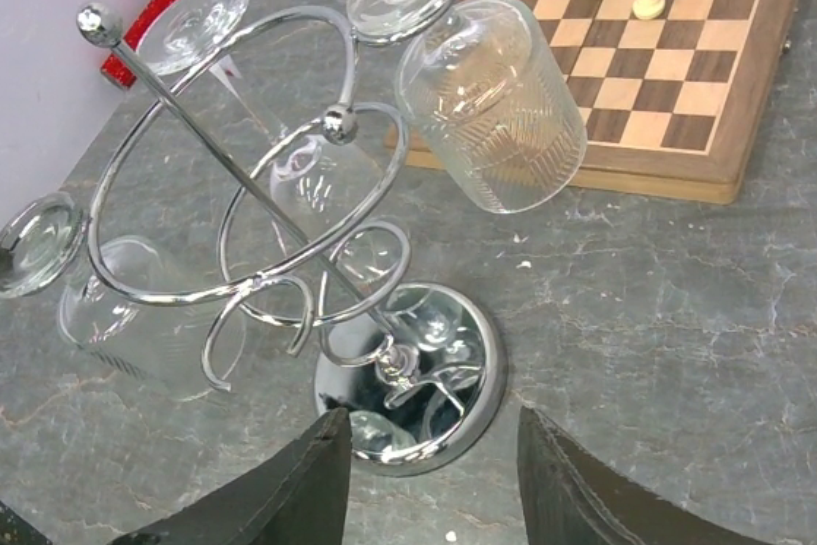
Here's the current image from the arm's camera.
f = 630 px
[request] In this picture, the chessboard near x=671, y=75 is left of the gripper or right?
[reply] right
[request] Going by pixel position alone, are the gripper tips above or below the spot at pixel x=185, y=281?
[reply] below
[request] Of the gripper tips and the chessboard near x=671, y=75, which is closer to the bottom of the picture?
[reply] the gripper tips
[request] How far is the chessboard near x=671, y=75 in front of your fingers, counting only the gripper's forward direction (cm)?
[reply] 37.0 centimeters
